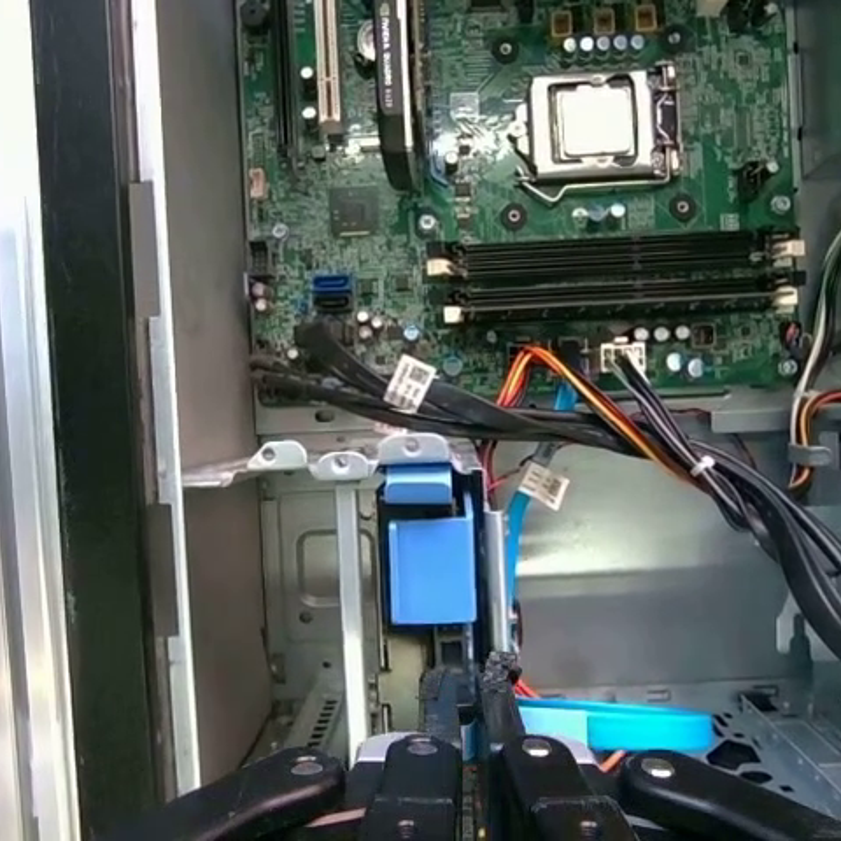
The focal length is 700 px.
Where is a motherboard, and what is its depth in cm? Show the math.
Location: (484, 176)
Opposite edges: (247, 197), (794, 197)
Span in the image = 794 - 247 = 547 px
Actual span ≈ 24.3 cm
Depth = focal length · actual span / span in the image = 700 · 24.3 / 547 = 31.1 cm
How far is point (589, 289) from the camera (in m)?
0.300
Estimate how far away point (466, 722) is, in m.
0.149
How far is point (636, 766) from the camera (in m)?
0.109
